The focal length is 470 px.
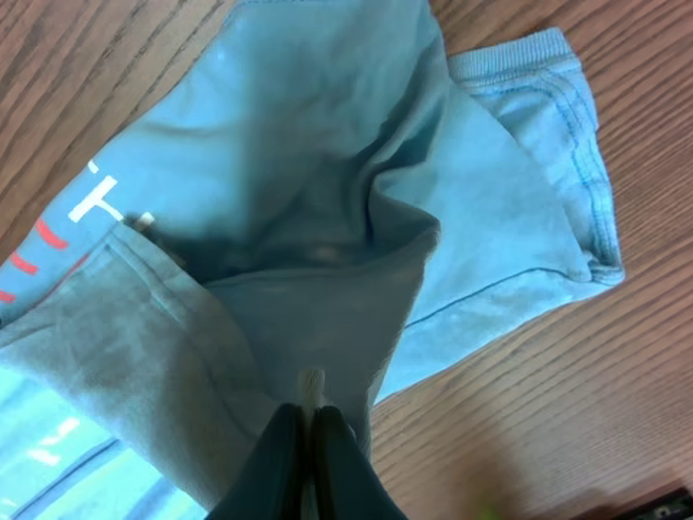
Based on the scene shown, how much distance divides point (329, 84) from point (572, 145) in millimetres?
112

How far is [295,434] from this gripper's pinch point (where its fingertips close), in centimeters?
1.8

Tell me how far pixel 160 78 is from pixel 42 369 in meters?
0.156

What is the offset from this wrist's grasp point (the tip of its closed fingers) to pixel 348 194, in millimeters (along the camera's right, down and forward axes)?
(9, -65, 124)

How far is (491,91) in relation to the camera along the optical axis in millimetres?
211

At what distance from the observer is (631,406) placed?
12.65 inches

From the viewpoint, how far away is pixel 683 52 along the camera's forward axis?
218mm

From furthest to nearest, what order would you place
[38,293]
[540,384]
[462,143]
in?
[540,384] > [38,293] > [462,143]

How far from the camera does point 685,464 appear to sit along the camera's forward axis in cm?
35.4

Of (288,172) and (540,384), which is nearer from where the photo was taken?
(288,172)

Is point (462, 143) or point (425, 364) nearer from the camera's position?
point (462, 143)

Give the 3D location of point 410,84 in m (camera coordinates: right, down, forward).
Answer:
(0.027, -0.074, 0.201)

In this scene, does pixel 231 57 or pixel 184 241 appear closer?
pixel 231 57

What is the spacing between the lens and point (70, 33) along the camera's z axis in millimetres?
189

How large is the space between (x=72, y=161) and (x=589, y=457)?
0.376m

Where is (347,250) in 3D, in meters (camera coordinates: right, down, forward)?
(0.000, -0.004, 0.225)

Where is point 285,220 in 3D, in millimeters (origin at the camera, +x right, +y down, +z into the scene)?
(-30, -19, 224)

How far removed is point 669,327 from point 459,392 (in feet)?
0.417

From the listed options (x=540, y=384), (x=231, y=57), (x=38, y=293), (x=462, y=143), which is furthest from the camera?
(x=540, y=384)

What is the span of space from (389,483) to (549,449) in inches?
4.46

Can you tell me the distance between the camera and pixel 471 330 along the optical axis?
0.252 m

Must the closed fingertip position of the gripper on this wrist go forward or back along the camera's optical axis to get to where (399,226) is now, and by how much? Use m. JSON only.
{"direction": "forward", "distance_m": 0.121}

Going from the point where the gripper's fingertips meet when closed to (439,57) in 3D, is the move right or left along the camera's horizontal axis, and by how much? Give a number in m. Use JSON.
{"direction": "right", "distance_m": 0.046}

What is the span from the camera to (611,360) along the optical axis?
0.301 metres

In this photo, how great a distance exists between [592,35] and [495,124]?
5.6 cm

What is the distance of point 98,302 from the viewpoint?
22.5cm

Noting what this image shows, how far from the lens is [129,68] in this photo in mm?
197
